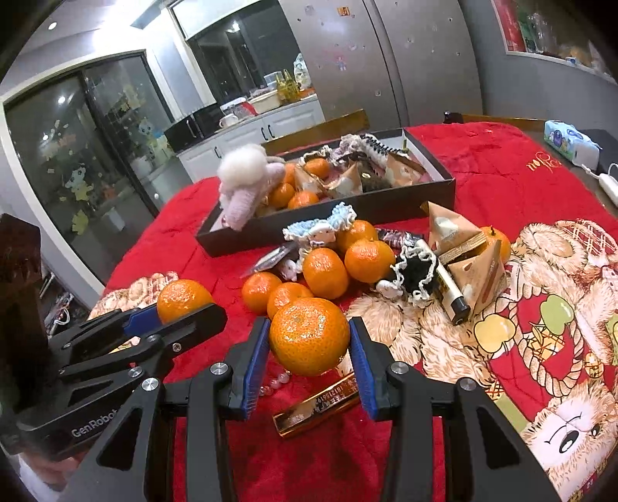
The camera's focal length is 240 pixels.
Input: For this image, determine the depth of the gold bar @ <320, 401>.
Output: approximately 5.1 inches
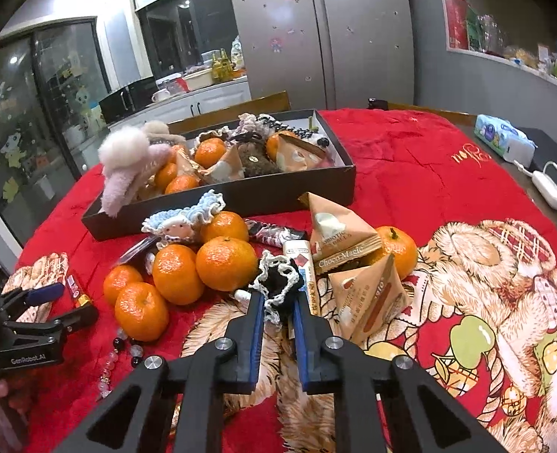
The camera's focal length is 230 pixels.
Input: For this image, determine the depth of the spot at <271, 388>.
Output: approximately 4.0 inches
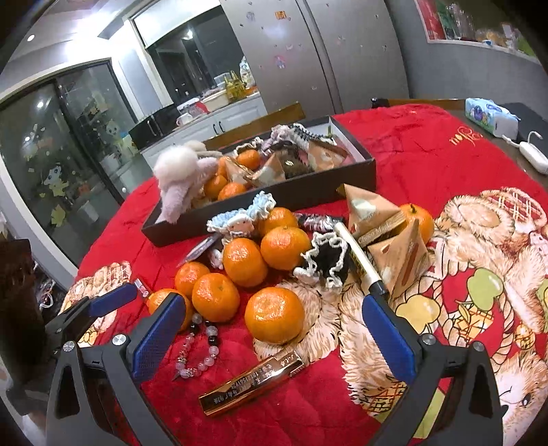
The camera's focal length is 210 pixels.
Input: For this image, determine the depth of the spot at <225, 321>.
Output: approximately 6.3 inches
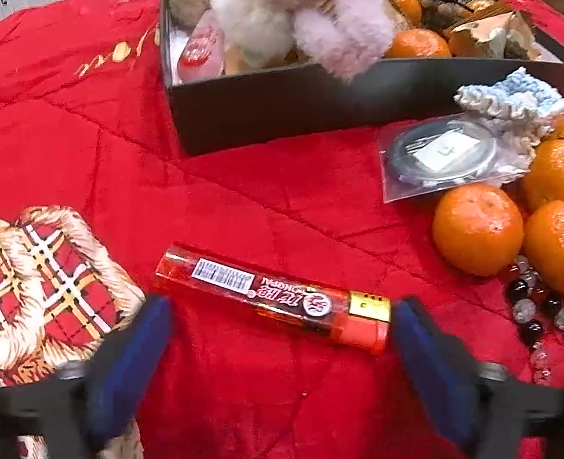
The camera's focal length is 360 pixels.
Input: For this image, determine the depth of the red lighter @ <274, 305>.
Output: approximately 4.3 inches
